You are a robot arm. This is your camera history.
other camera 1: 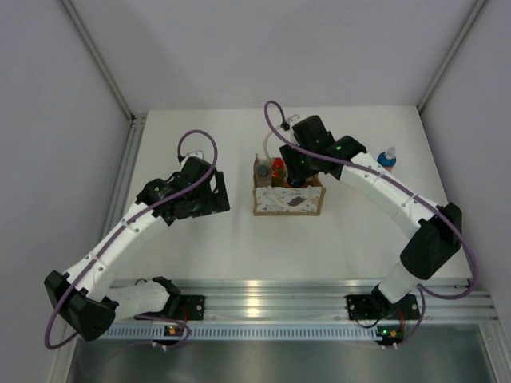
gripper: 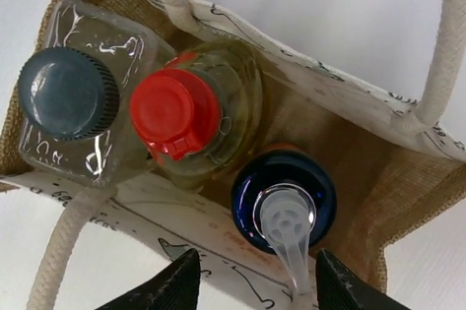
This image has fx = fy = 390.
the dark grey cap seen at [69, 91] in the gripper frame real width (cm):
3.6
